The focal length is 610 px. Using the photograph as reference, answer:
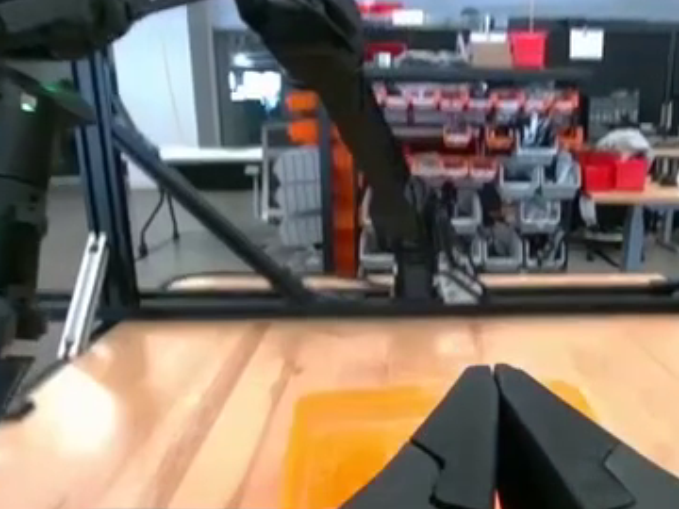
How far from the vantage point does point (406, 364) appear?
602 millimetres

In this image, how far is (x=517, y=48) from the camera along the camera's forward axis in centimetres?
217.6

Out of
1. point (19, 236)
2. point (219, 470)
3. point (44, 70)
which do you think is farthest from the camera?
point (219, 470)

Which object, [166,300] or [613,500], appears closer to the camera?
[613,500]

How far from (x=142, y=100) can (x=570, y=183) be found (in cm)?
363.7

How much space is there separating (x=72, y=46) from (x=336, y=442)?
30.8 centimetres

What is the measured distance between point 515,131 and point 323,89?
179.7 centimetres

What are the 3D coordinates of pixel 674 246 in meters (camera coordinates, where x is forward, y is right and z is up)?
(3.646, 2.149, 0.061)

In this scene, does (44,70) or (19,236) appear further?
(44,70)

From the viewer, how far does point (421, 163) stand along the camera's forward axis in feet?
7.65

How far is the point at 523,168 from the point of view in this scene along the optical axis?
2.19 metres

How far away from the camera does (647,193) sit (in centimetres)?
224.4

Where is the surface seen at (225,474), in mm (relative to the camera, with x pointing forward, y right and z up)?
(440, -79, -156)

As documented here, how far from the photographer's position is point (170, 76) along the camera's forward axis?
4.76 metres

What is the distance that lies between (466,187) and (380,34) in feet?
4.73

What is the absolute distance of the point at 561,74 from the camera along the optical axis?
2147 mm

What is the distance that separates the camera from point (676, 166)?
99.74 inches

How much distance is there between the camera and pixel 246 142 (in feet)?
15.71

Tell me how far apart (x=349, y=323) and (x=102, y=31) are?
17.26 inches

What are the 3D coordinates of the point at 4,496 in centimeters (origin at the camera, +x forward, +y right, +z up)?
(43.3, -22.0, -16.2)

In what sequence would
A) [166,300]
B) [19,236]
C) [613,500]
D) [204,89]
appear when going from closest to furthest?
[613,500]
[19,236]
[166,300]
[204,89]

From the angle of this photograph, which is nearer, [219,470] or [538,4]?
[219,470]

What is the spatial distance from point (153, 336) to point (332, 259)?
202.1 centimetres
